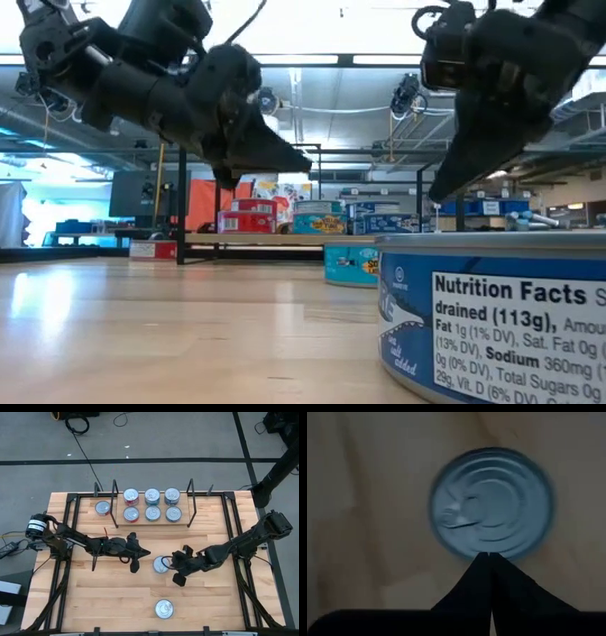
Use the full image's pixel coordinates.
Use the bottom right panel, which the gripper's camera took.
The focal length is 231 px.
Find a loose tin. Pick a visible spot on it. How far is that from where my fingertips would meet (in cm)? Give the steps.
Where the fingertips would meet: pixel (488, 561), depth ≈ 10.9 cm
Loose tin: pixel (491, 505), depth ≈ 18.3 cm
Ahead = object depth − fingertip depth = 18.3 − 10.9 = 7.4 cm
Right of the fingertips ≈ 0.9 cm
Down from the fingertips ≈ -3.2 cm
Straight-line distance = √(ahead² + right² + down²) = √(7.4² + 0.9² + (-3.2)²) = 8.1 cm
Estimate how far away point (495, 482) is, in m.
0.188
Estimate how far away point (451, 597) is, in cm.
6.3
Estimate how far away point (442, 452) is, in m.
0.209
